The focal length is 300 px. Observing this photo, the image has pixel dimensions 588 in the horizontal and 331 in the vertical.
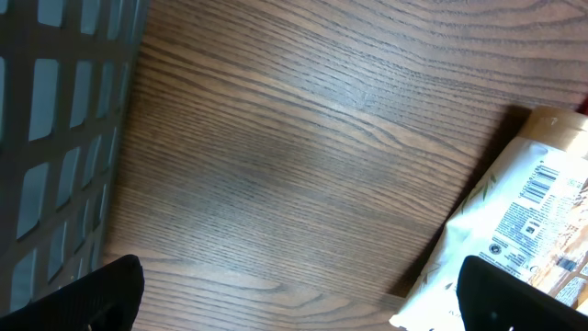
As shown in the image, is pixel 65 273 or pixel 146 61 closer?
pixel 65 273

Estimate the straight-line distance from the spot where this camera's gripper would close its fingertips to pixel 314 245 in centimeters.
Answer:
16.4

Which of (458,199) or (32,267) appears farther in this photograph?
(458,199)

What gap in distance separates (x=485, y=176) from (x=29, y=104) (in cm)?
27.7

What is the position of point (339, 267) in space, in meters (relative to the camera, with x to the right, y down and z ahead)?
(0.039, 0.089, 0.263)

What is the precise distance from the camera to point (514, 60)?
0.224m

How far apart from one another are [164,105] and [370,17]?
15.8 centimetres

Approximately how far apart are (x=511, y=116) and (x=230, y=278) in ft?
0.877

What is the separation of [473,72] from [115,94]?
0.248 m

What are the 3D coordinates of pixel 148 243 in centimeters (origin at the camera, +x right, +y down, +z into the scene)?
(-12.0, 6.3, 24.1)

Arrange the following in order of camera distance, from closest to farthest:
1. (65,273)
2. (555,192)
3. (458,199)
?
(65,273) < (555,192) < (458,199)

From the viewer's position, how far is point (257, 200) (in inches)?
9.40

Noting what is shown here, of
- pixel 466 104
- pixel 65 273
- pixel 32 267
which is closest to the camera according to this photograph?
pixel 32 267

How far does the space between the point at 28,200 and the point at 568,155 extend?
29.5 cm

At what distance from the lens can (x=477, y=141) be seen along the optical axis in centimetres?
24.0

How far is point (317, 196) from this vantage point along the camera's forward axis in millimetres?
242

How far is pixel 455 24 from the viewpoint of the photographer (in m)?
0.213

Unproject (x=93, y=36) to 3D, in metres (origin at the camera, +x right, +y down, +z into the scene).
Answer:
(-0.089, -0.057, 0.130)

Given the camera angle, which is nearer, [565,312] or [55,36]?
[565,312]

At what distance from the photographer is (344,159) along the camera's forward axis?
0.770 ft

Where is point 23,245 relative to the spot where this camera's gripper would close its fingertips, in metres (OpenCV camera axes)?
(-0.103, -0.003, 0.018)

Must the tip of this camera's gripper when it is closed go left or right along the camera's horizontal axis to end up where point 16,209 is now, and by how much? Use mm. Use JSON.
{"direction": "left", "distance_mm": 97}

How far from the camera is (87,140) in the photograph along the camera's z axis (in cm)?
15.2

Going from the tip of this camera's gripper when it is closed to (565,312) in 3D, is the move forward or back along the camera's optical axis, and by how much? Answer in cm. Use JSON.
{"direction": "back", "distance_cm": 3.4}

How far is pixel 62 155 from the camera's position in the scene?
12.8 cm

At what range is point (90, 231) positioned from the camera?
192 mm

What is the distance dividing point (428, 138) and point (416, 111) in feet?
0.080
